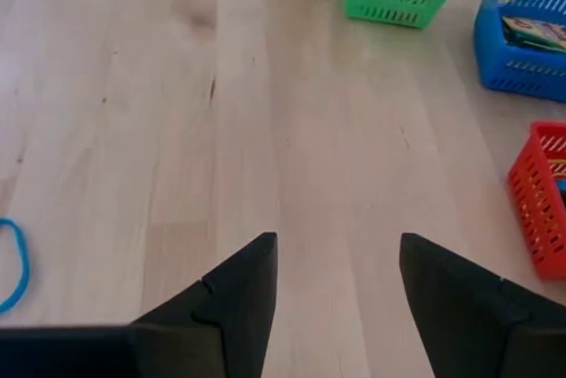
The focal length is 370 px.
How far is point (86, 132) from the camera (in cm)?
28.9
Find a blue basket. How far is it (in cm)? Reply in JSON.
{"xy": [564, 78], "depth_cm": 33.3}
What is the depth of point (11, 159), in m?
0.27
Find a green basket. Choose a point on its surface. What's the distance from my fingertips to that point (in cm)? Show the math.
Where the fingertips would meet: pixel (344, 248), depth ≈ 10.9 cm
Green basket: pixel (403, 5), depth ≈ 36.5 cm
Ahead = object depth − fingertip depth = 36.5 − 10.9 = 25.6 cm
Right of the fingertips ≈ 8.3 cm
Down from the fingertips ≈ -19.8 cm
Straight-line distance = √(ahead² + right² + down²) = √(25.6² + 8.3² + (-19.8)²) = 33.4 cm
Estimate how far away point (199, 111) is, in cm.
31.0
